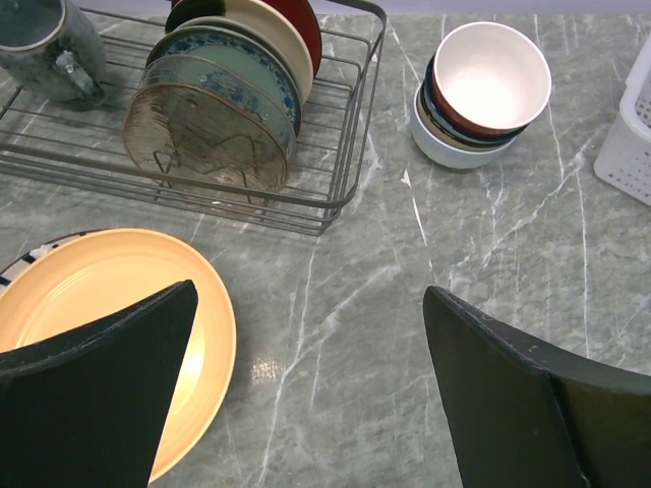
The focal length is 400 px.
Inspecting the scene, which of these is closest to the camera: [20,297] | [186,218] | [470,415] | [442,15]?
[470,415]

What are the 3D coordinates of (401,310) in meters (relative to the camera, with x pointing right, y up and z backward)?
(0.076, -0.063, -0.394)

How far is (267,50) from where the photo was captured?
346 mm

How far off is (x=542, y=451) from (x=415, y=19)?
63.9 centimetres

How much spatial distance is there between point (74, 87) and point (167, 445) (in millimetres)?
354

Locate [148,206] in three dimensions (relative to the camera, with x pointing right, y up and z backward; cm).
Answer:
(-18.4, 4.2, -41.5)

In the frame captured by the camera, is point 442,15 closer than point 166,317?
No

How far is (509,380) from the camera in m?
0.081

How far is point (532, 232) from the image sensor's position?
446 mm

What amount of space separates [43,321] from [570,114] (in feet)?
2.122

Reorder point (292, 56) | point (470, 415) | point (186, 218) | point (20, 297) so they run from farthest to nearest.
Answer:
point (186, 218) > point (292, 56) > point (20, 297) > point (470, 415)

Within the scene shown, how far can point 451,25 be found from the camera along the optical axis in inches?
22.89

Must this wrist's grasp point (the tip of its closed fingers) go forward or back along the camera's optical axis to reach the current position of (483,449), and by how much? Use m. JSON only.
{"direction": "back", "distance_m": 0.056}

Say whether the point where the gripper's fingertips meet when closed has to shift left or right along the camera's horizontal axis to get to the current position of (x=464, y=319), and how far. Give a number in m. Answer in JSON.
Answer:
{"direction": "right", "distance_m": 0.044}

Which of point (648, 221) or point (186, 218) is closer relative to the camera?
point (186, 218)

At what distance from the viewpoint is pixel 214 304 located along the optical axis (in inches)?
12.92

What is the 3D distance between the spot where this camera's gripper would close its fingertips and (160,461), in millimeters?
224

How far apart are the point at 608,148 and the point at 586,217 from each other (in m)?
0.078

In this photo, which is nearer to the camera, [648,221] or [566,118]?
[648,221]

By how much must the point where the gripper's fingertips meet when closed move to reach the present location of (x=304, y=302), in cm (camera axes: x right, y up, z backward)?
(-1.3, -3.7, -23.9)

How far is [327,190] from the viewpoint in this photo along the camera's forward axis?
0.444 m

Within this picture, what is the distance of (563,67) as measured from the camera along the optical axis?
566 mm

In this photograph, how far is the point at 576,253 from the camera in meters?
0.439

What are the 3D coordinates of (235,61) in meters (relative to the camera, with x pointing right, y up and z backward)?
(-0.076, 0.159, -0.339)

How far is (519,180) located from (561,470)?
46.7cm

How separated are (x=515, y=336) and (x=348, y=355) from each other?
28.8 centimetres

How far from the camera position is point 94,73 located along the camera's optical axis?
15.99 inches
